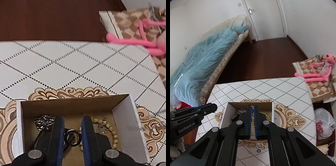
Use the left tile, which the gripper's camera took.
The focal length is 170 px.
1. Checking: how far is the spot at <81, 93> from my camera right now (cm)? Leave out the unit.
34.0
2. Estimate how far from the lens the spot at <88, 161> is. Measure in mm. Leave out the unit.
82
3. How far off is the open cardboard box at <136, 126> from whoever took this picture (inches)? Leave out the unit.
10.3
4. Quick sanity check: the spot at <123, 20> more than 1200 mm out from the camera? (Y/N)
N
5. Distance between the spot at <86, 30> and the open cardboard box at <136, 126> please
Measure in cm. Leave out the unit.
95.0
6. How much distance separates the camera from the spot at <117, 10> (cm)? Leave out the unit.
133.3
